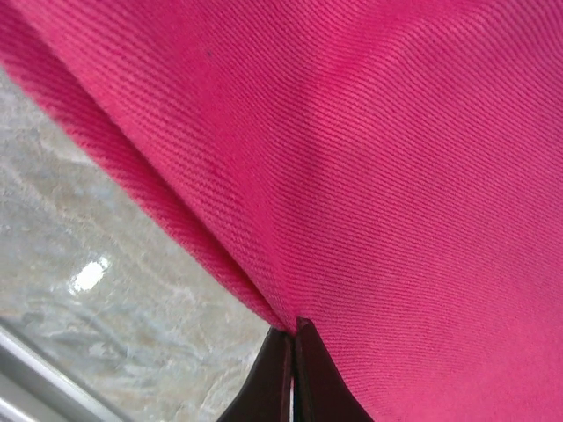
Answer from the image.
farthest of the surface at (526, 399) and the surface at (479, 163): surface at (526, 399)
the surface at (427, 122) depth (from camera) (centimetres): 12
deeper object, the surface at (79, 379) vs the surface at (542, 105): surface at (79, 379)
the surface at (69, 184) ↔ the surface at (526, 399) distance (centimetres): 22
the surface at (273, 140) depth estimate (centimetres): 11
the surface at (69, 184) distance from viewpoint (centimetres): 13
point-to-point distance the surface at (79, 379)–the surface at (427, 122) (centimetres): 20
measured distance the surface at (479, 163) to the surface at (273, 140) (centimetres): 7
